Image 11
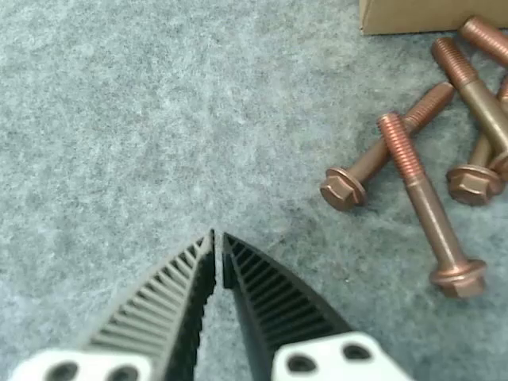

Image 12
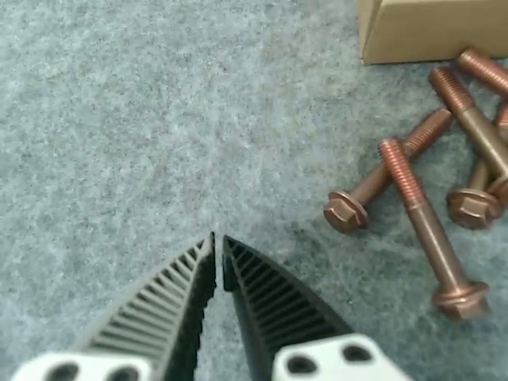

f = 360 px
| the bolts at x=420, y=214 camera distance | 13.6 cm |
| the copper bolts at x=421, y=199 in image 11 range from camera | 13.2 cm |
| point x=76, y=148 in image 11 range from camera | 17.2 cm |
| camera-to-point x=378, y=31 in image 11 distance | 16.3 cm |
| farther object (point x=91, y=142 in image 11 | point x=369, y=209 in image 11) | Point x=91, y=142 in image 11 |
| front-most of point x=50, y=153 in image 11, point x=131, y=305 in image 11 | Point x=131, y=305 in image 11 |
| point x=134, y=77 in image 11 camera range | 17.7 cm |
